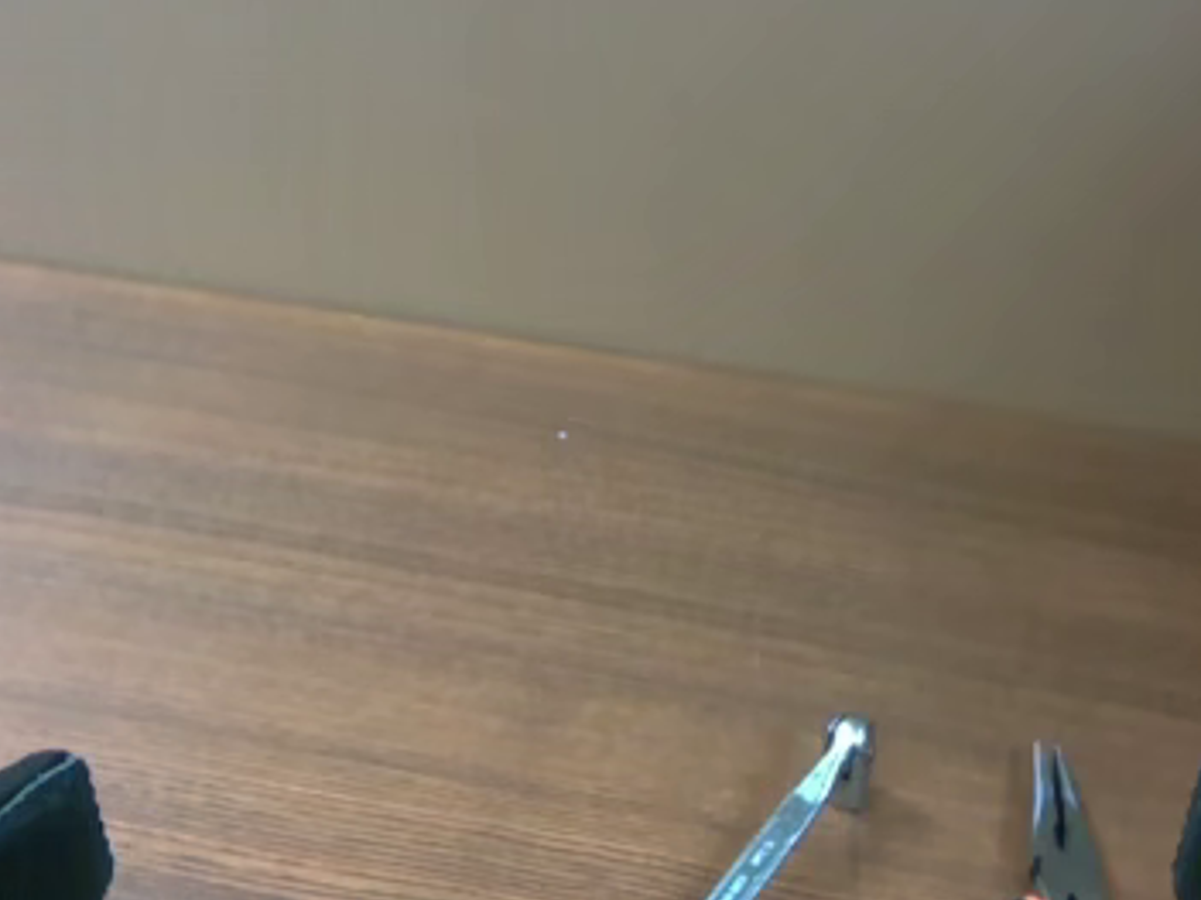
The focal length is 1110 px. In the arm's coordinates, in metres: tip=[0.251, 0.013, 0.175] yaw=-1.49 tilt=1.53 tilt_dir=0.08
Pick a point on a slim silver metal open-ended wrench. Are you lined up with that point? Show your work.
Slim silver metal open-ended wrench: pixel (836, 781)
Going straight down, the gripper lands: below the picture
Offset right in the picture ≈ 0.078 m
Offset up in the picture ≈ 0.176 m
Picture right, in the arm's axes = (cos(yaw), sin(yaw)) = (cos(-1.49), sin(-1.49)) = (0.081, -0.997)
Picture up, in the arm's axes = (-sin(yaw), cos(yaw)) = (0.997, 0.081)
Move = offset right × picture right + offset up × picture up = 0.078 × (0.081, -0.997) + 0.176 × (0.997, 0.081) = (0.182, -0.064) m
Goal = tip + move = (0.251, 0.013) + (0.182, -0.064) = (0.433, -0.051) m
Length of the move = √(0.182² + (-0.064)²) = 0.193 m
Lined up (within 0.02 m)? 0.193 ≥ 0.02, so no
